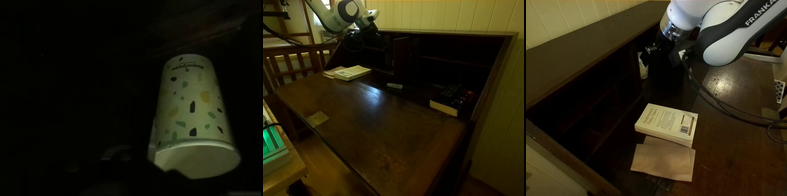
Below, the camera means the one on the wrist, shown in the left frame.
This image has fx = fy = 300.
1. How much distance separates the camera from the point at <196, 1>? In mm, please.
278
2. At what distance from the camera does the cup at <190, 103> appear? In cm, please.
27.9
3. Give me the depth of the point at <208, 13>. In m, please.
0.282
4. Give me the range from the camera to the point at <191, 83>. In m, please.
0.295
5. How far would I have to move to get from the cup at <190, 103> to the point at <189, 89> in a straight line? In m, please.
0.018
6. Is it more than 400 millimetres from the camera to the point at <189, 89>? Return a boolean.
False
